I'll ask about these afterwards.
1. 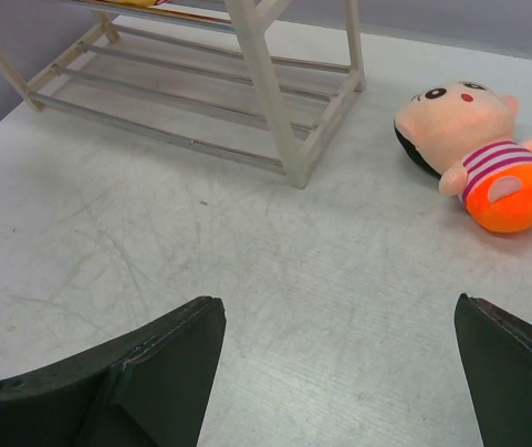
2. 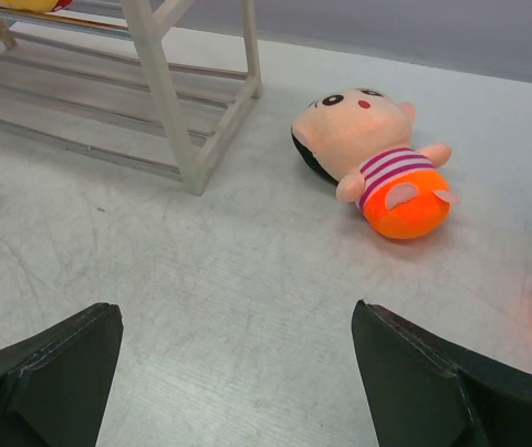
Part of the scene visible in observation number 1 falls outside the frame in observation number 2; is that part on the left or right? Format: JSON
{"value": "left"}
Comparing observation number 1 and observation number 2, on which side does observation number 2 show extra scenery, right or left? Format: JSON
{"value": "right"}
